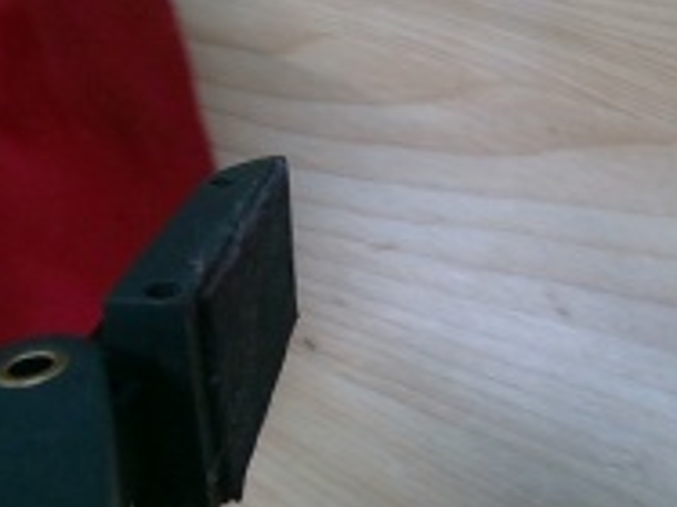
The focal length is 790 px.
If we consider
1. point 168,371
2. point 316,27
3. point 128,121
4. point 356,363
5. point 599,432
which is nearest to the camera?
point 168,371

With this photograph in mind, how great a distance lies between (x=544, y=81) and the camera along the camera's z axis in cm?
19.3

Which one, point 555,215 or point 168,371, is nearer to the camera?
point 168,371

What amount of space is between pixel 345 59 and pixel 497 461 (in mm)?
118

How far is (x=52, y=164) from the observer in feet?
0.671

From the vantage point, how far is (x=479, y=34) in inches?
8.17

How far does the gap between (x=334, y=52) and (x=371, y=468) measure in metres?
0.116

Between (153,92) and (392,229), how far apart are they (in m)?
0.069

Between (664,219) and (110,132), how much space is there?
5.26 inches

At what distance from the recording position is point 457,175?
0.604 ft

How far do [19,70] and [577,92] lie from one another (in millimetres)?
142

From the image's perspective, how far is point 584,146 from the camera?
179 mm

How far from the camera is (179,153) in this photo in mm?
194

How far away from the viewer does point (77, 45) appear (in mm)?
202

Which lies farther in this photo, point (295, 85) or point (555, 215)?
point (295, 85)

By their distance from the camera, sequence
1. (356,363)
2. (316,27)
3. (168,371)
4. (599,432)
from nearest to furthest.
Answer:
(168,371)
(599,432)
(356,363)
(316,27)

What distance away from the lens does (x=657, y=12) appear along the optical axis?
0.644 ft

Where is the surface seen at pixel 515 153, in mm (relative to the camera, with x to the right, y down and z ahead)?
(42, -24, 183)

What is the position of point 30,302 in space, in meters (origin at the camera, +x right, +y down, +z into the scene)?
(-0.068, 0.010, 0.188)

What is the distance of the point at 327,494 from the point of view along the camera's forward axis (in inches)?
6.00

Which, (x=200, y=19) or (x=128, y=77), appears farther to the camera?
(x=200, y=19)

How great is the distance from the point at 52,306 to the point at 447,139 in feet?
0.322

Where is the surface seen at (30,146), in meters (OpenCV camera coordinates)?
(-0.076, -0.027, 0.207)
